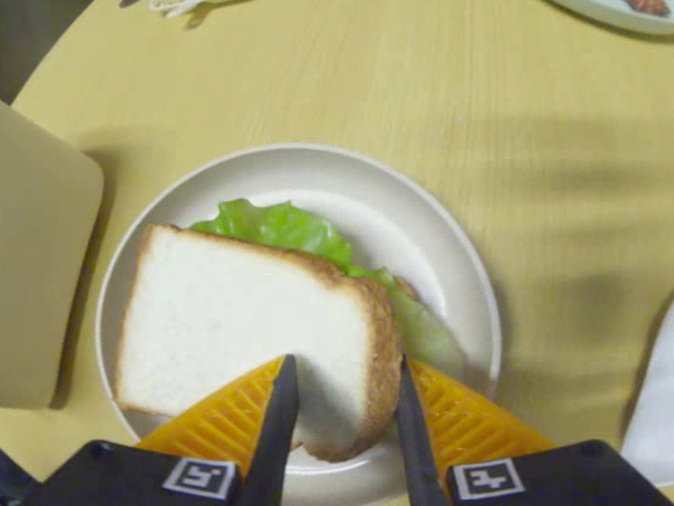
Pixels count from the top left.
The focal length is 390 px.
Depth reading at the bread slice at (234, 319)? 14.9 centimetres
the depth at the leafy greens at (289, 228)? 17.6 centimetres
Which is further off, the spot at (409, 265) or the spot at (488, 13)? The spot at (488, 13)
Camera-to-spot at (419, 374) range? 13.2 centimetres
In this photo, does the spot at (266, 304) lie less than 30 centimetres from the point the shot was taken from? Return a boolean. True
